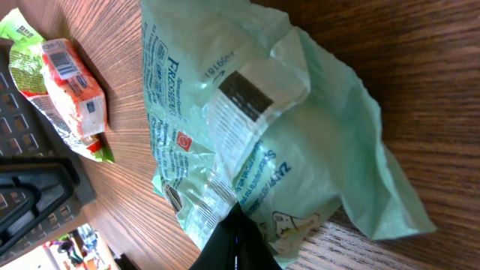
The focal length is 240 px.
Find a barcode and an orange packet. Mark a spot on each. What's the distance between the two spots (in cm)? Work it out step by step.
Barcode: at (62, 61), depth ≈ 20.0 cm
Orange packet: at (76, 92), depth ≈ 18.9 cm
Offset in the image plane ≈ 3.4 cm
Depth offset = 20.0 - 18.9 = 1.1 cm
Total distance = √(offset in the image plane² + depth offset²) = √(3.4² + 1.1²) = 3.6 cm
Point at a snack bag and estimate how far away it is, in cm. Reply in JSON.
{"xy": [264, 109], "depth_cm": 5.1}
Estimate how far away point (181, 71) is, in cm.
6.1
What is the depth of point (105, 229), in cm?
56.0
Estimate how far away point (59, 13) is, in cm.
21.8
